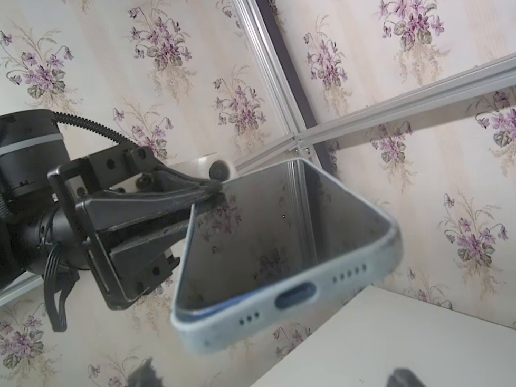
Locate the pale blue-grey phone case with one point.
=> 283,305
